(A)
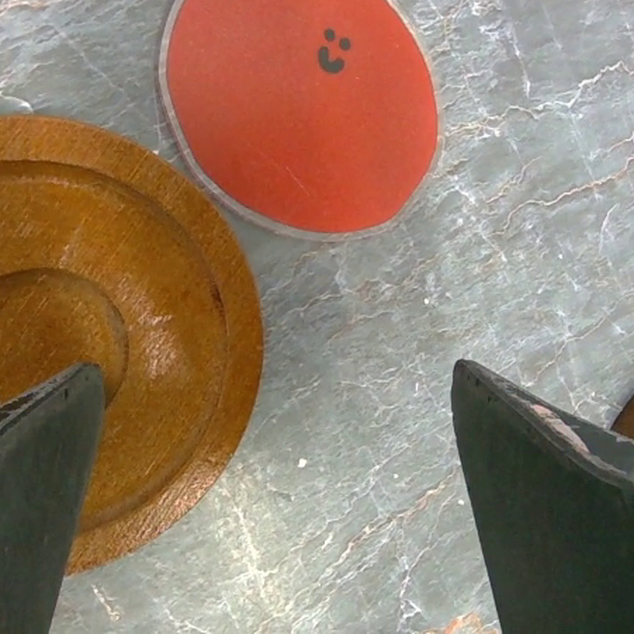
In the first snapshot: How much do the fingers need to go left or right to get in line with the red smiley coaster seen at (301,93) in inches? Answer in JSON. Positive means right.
{"right_in": 0.3}
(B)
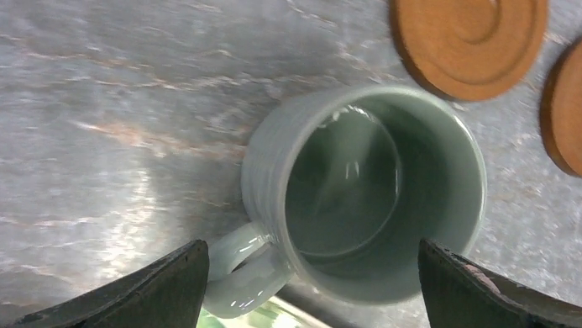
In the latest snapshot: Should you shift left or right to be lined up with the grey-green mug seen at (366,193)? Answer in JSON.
{"result": "right"}
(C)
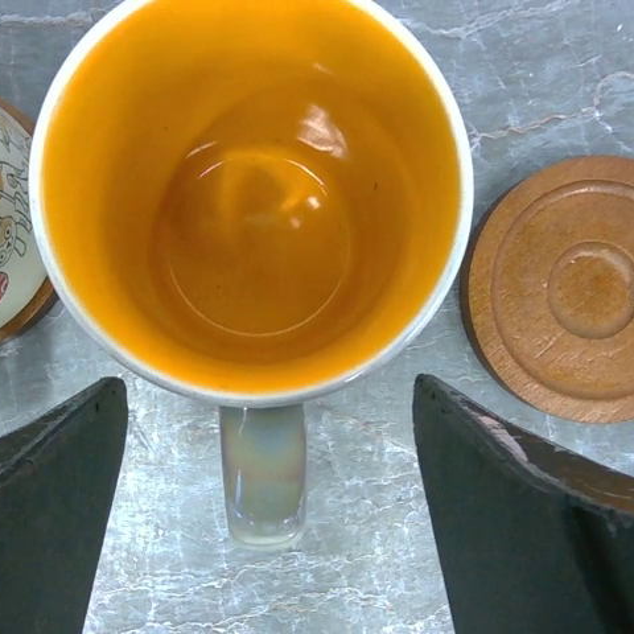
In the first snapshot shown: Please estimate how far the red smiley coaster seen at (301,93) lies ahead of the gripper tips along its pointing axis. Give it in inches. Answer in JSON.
{"result_in": 2.9}
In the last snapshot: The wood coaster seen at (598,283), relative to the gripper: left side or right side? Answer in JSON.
{"result": "right"}
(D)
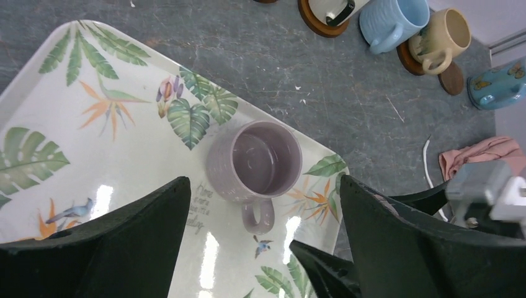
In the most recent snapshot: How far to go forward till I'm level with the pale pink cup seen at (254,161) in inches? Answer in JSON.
{"result_in": 5.8}
